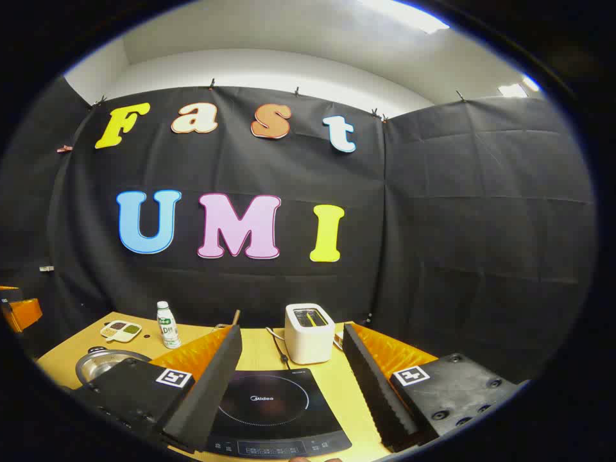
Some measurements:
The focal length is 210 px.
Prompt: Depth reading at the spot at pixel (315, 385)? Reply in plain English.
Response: The depth is 35 cm.

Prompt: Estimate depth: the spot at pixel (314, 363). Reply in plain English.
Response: I'd say 51 cm.

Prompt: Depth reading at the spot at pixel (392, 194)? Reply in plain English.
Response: Its depth is about 116 cm.

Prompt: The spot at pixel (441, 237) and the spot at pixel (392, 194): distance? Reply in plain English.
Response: It's about 43 cm.

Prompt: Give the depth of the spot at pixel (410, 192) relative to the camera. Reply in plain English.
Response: 107 cm.

